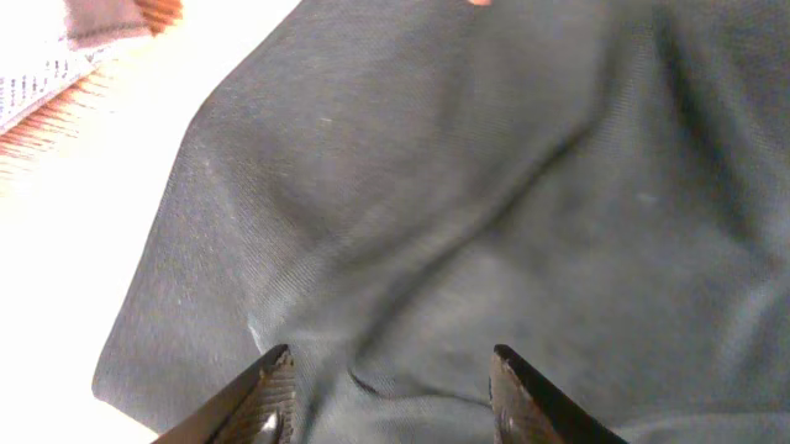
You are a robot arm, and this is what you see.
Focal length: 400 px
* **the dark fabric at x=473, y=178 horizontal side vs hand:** right
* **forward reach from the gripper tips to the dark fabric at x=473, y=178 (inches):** 2.2
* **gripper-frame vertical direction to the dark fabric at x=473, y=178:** up
